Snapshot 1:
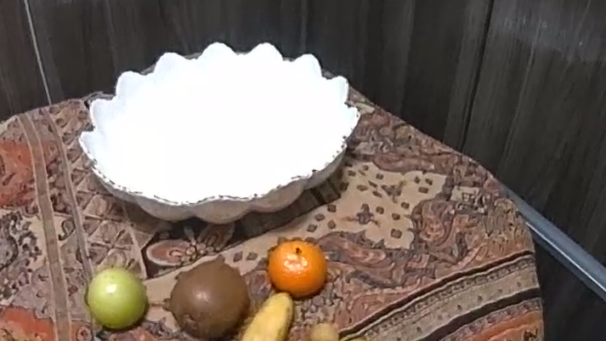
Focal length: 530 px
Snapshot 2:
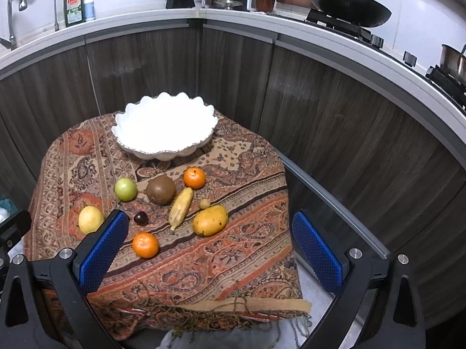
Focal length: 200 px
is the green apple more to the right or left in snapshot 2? left
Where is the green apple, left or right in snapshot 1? left
